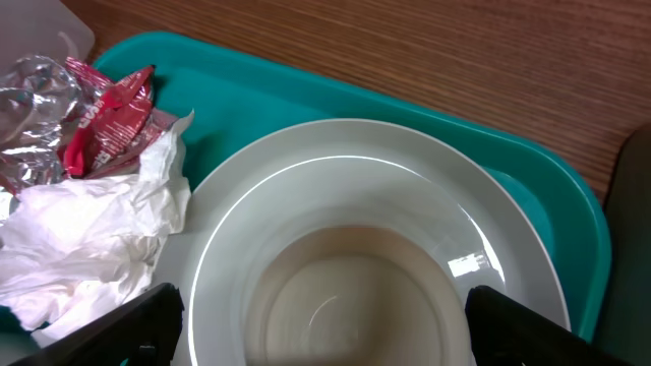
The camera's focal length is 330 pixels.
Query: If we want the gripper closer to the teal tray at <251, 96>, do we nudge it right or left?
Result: Left.
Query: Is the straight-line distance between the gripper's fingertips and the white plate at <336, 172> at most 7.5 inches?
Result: Yep.
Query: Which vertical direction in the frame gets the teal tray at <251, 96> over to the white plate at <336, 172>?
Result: Down.
